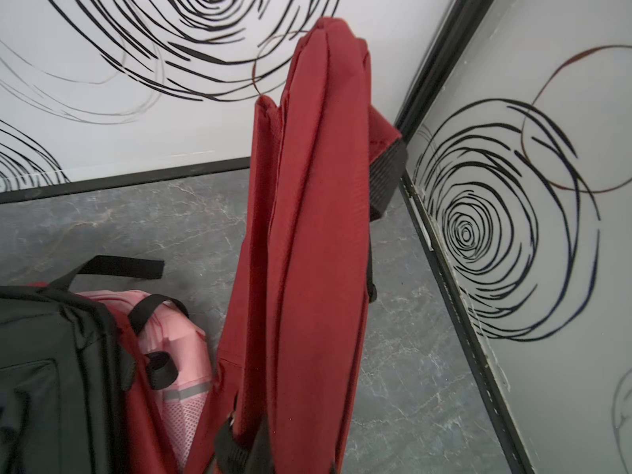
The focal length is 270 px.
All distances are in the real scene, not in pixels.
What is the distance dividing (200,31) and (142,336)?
36.0cm

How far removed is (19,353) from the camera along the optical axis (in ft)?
0.741

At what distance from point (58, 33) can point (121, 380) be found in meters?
0.374

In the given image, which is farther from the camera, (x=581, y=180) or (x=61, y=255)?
(x=61, y=255)

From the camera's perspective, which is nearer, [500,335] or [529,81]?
[529,81]

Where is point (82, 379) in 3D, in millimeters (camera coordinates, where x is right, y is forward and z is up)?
(-218, 226, -124)

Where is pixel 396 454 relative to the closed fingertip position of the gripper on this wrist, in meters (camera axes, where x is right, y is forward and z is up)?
(0.106, 0.242, -0.198)

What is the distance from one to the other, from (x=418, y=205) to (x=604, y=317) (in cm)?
29.5

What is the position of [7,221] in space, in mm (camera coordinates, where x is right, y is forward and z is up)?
(-498, 380, 23)

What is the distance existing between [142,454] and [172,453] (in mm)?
38

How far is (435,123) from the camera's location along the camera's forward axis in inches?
18.78

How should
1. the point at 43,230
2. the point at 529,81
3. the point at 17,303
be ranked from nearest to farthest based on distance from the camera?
1. the point at 17,303
2. the point at 529,81
3. the point at 43,230

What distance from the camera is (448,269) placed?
49.2cm

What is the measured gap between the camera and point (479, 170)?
0.404m

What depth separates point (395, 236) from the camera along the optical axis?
451 mm

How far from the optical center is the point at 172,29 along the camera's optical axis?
0.312 meters

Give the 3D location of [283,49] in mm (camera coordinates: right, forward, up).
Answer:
(-47, 368, 244)

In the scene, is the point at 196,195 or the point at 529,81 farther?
the point at 196,195

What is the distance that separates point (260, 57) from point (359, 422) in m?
0.475

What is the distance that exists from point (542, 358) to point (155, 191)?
598 mm

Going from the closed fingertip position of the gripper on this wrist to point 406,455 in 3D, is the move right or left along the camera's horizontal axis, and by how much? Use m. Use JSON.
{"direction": "right", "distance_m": 0.118}

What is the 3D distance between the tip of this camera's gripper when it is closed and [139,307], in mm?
296

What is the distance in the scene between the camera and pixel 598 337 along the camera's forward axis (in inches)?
11.63

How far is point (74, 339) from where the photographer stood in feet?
0.762

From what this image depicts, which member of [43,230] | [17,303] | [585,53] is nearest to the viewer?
[17,303]

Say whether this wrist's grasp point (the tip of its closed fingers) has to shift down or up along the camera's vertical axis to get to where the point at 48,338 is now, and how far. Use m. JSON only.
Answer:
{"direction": "down", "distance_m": 0.040}

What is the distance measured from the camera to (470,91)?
1.306ft
